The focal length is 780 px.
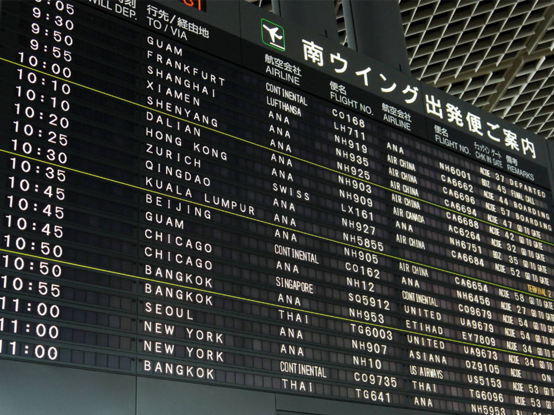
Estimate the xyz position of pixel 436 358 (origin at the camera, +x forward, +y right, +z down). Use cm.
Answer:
(757, 155, 148)

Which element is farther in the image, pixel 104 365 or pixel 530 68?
pixel 530 68

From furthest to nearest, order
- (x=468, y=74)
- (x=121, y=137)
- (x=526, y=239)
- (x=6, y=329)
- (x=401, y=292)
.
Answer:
1. (x=468, y=74)
2. (x=526, y=239)
3. (x=401, y=292)
4. (x=121, y=137)
5. (x=6, y=329)

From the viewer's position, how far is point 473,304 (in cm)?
825

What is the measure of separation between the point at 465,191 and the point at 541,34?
10649 mm

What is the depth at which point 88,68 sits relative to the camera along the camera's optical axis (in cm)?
621

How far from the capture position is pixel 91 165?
5838mm

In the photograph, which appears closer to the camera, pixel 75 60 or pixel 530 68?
pixel 75 60

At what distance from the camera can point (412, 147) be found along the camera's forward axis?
340 inches

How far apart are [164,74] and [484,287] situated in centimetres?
421

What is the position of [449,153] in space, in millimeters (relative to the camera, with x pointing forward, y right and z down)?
(9052, 2010, -627)

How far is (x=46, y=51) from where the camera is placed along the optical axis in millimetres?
6001

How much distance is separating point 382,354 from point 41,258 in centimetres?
329

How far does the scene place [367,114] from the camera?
8375 mm

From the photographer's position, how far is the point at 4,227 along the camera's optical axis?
5216 mm

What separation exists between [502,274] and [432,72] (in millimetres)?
11380

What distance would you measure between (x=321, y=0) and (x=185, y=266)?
14.4 feet

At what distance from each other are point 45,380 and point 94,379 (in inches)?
13.5

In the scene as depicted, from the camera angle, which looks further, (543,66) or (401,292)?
(543,66)

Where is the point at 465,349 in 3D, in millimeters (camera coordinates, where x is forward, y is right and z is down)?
(7881, 1914, 1447)

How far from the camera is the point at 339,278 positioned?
7096mm

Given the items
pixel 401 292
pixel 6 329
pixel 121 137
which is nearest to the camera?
pixel 6 329

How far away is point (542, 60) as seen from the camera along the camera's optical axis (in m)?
19.2
